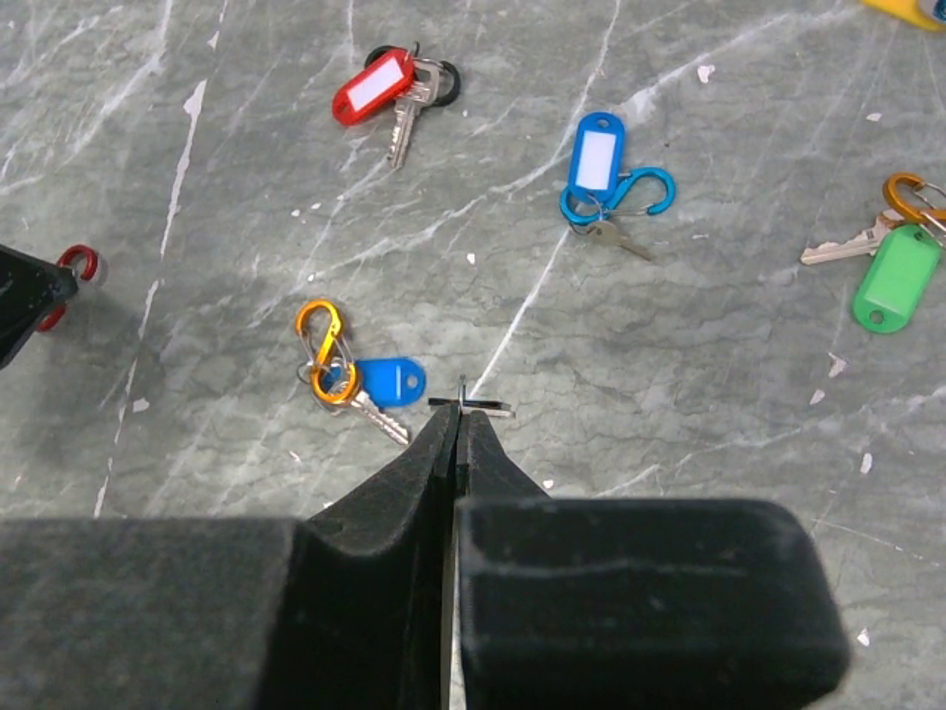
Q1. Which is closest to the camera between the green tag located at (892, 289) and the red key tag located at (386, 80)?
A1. green tag

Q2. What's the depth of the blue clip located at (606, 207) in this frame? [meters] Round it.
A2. 0.26

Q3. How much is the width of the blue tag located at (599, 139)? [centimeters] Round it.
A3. 2

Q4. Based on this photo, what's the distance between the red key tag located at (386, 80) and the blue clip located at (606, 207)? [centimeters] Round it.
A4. 12

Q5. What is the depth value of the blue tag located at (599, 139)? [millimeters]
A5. 266

